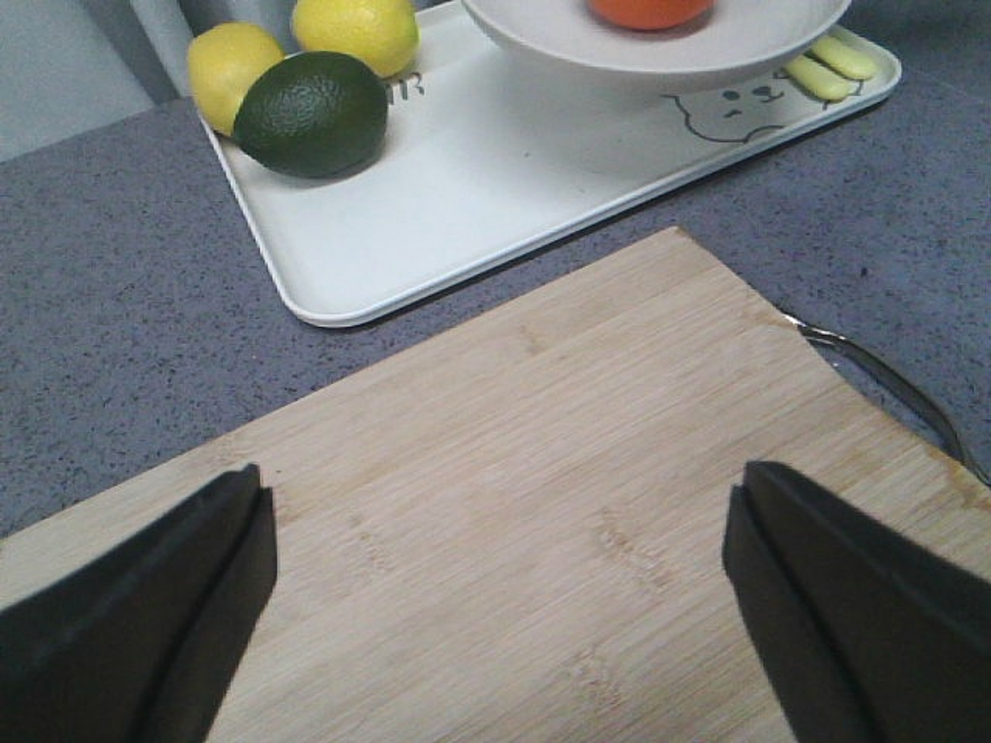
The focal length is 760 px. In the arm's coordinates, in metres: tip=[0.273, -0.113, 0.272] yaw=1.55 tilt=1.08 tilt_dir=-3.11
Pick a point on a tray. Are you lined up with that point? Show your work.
Tray: pixel (507, 155)
Going straight down, the gripper lands: below the picture
Error right in the picture: about -0.004 m
Error up in the picture: about 0.317 m
Picture right, in the arm's axes = (cos(yaw), sin(yaw)) = (cos(1.55), sin(1.55)) = (0.021, 1.000)
Picture up, in the arm's axes = (-sin(yaw), cos(yaw)) = (-1.000, 0.021)
Move = error right * picture right + error up * picture up = -0.004 * (0.021, 1.000) + 0.317 * (-1.000, 0.021) = (-0.317, 0.003) m
Goal = tip + move = (0.273, -0.113) + (-0.317, 0.003) = (-0.044, -0.110) m
Distance to move = sqrt((-0.317)^2 + 0.003^2) = 0.317 m
Lined up (within 0.02 m)? 0.317 >= 0.02, so no
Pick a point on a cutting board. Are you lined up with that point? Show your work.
Cutting board: pixel (500, 499)
Going straight down, the gripper lands: below the picture
Error right in the picture: about -0.006 m
Error up in the picture: about 0.088 m
Picture right, in the arm's axes = (cos(yaw), sin(yaw)) = (cos(1.55), sin(1.55)) = (0.021, 1.000)
Picture up, in the arm's axes = (-sin(yaw), cos(yaw)) = (-1.000, 0.021)
Move = error right * picture right + error up * picture up = -0.006 * (0.021, 1.000) + 0.088 * (-1.000, 0.021) = (-0.088, -0.004) m
Goal = tip + move = (0.273, -0.113) + (-0.088, -0.004) = (0.185, -0.117) m
Distance to move = sqrt((-0.088)^2 + (-0.004)^2) = 0.088 m
Lined up (within 0.02 m)? 0.088 >= 0.02, so no
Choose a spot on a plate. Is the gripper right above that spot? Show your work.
Plate: pixel (740, 39)
Going straight down, the gripper lands: below the picture
Error right in the picture: about 0.117 m
Error up in the picture: about 0.321 m
Picture right, in the arm's axes = (cos(yaw), sin(yaw)) = (cos(1.55), sin(1.55)) = (0.021, 1.000)
Picture up, in the arm's axes = (-sin(yaw), cos(yaw)) = (-1.000, 0.021)
Move = error right * picture right + error up * picture up = 0.117 * (0.021, 1.000) + 0.321 * (-1.000, 0.021) = (-0.319, 0.124) m
Goal = tip + move = (0.273, -0.113) + (-0.319, 0.124) = (-0.046, 0.011) m
Distance to move = sqrt((-0.319)^2 + 0.124^2) = 0.342 m
Lined up (within 0.02 m)? 0.342 >= 0.02, so no
